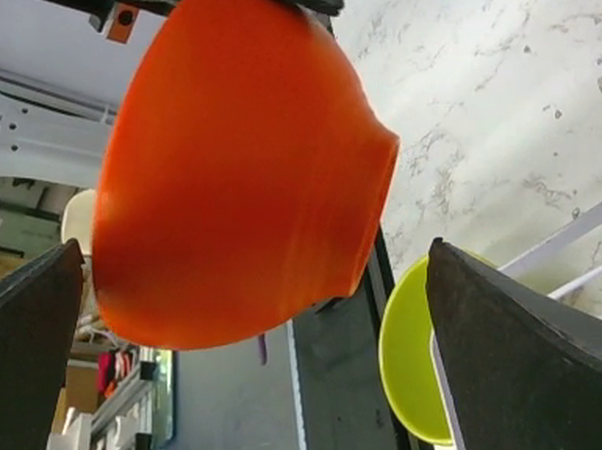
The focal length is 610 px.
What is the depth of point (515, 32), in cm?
45.1
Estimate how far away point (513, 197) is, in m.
0.41
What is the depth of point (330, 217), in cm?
14.6
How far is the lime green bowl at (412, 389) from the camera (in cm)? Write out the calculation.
Real size ≈ 9.8 cm
Opposite edges: (399, 281), (421, 440)
Apparent size = √((421 − 399)² + (440 − 281)²) = 161 px
Depth = focal length × real size ÷ apparent size = 610 × 9.8 ÷ 161 = 37.1 cm
